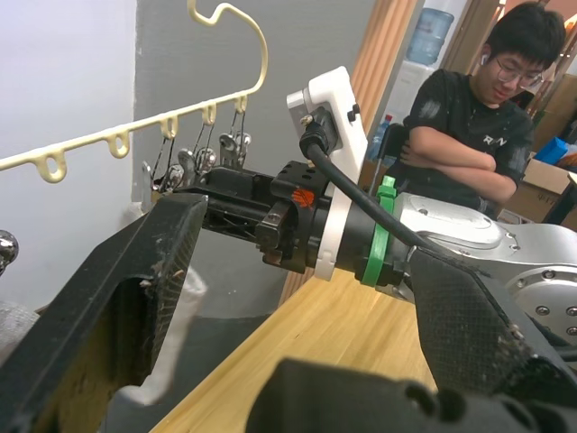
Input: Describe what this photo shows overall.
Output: A robot's wrist camera looks between two dark gripper fingers toward another robot arm, which reaches over a wooden surface to a pale yellow hanger with metal clips. A person in glasses and a dark T-shirt sits in the background with folded arms. Behind them are a water dispenser bottle and cardboard boxes.
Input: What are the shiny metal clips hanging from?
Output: A pale yellow hanger
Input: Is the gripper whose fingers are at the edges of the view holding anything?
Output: No, there is nothing between its fingers.
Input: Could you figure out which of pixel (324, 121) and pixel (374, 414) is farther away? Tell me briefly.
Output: Pixel (324, 121), by depth.
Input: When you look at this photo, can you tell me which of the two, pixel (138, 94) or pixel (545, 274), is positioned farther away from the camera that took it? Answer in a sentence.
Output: My answer is pixel (138, 94).
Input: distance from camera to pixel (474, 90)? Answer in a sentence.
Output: It's 105.6 cm away.
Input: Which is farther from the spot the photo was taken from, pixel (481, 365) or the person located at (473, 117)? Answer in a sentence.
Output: The person located at (473, 117) is more distant.
